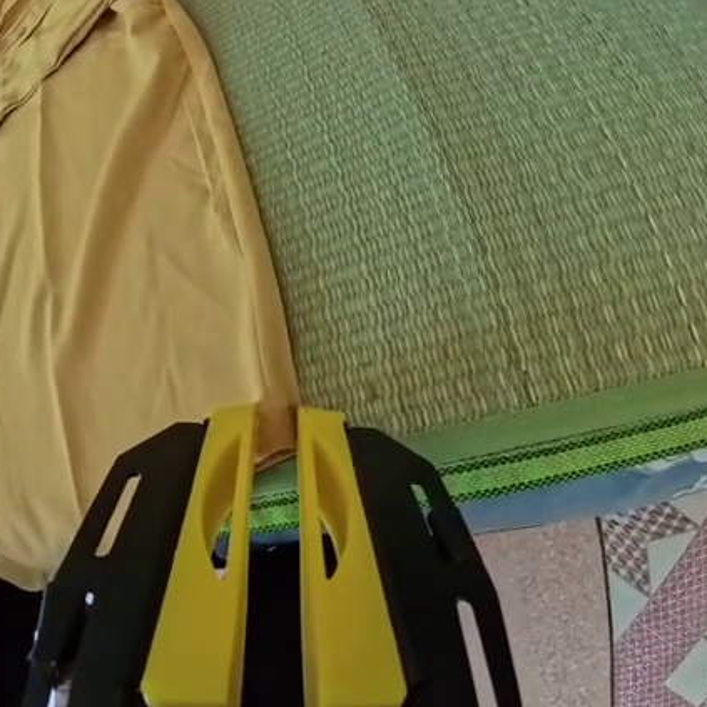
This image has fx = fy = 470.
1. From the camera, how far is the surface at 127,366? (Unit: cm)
24.4 cm
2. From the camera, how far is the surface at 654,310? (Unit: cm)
17.1 cm
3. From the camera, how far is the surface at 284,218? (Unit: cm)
23.1 cm
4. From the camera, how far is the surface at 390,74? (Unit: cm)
22.5 cm
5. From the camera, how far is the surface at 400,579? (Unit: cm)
7.2 cm
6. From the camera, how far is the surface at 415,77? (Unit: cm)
22.1 cm
